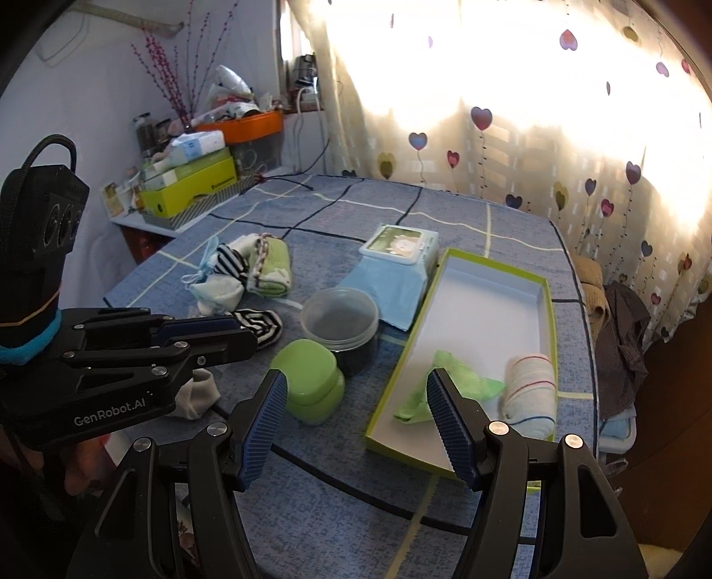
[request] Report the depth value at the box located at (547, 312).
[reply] 27.7cm
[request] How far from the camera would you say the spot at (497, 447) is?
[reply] 6.6cm
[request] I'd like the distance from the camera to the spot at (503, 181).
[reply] 57.6cm
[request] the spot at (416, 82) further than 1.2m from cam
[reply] no
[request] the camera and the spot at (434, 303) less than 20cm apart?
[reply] no
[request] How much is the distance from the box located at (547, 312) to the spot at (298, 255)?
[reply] 36.5cm
